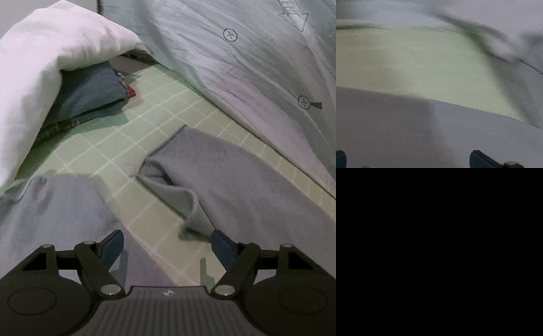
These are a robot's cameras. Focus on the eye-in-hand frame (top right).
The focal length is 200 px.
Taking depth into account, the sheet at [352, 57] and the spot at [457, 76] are 15.9 cm apart.
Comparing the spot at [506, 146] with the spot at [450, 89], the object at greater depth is the spot at [450, 89].
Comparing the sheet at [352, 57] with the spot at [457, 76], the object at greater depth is the spot at [457, 76].
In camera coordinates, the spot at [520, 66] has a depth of 35.0 cm.
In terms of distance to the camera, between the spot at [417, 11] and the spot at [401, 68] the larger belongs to the spot at [417, 11].
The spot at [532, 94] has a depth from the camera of 31.4 cm.
